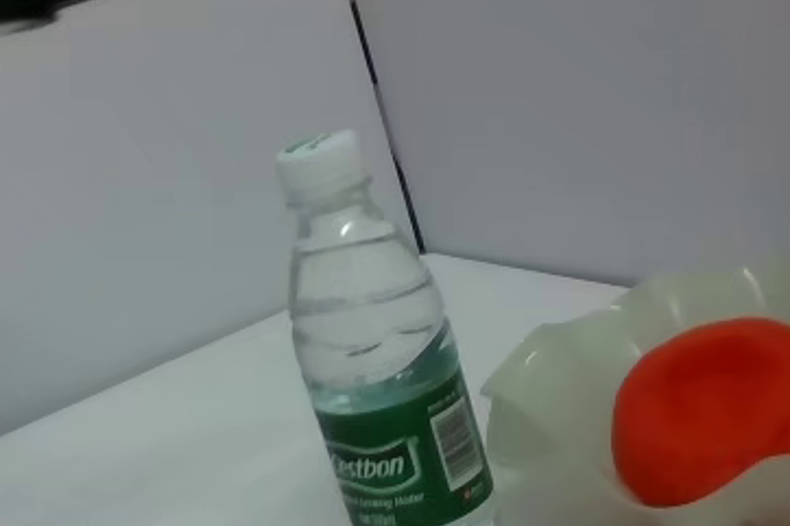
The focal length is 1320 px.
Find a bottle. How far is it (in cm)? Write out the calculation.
Location: (372, 337)
Endpoints: (308, 385), (452, 339)
Size in the image = √((452 − 308)² + (385 − 339)²) = 151 px
Physical size ≈ 5.7 cm
Depth = focal length × physical size ÷ size in the image = 1320 × 5.7 ÷ 151 = 49.8 cm
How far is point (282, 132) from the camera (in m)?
0.948
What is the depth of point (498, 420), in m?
0.533
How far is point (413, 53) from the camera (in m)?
0.900
